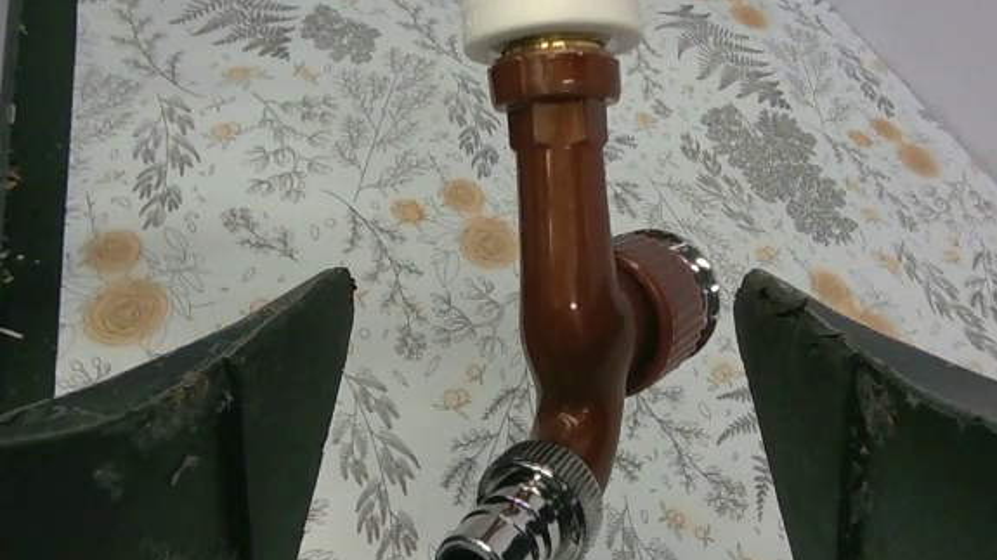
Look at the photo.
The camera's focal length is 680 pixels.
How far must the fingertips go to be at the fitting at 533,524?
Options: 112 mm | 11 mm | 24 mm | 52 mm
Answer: 52 mm
